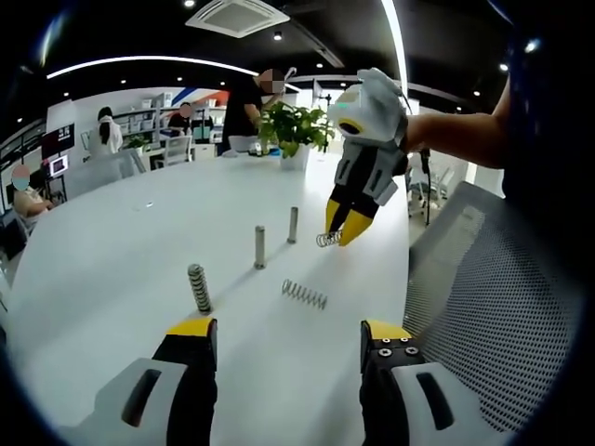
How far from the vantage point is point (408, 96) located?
3478 mm

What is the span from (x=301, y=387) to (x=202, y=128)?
4480 mm

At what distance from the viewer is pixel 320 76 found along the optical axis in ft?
13.23

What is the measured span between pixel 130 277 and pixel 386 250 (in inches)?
15.87

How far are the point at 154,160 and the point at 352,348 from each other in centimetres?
339.7

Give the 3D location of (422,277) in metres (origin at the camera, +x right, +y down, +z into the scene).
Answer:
(0.189, 0.069, 0.241)

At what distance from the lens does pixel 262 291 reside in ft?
0.71

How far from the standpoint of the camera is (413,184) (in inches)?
106.56

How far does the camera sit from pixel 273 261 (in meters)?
0.27

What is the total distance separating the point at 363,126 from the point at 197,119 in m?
4.58

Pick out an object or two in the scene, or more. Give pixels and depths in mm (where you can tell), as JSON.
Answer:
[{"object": "potted plant", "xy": [293, 130], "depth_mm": 765}, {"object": "grey mesh chair", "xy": [483, 289]}]

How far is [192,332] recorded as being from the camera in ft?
0.27

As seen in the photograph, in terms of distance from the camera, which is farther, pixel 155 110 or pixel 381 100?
pixel 155 110

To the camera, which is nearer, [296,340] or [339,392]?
[339,392]

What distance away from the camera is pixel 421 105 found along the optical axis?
11.295 ft

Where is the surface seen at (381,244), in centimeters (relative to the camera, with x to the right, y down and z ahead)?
(15.8, 2.5, 33.3)

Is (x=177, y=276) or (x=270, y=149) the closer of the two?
(x=177, y=276)

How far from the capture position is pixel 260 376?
125mm
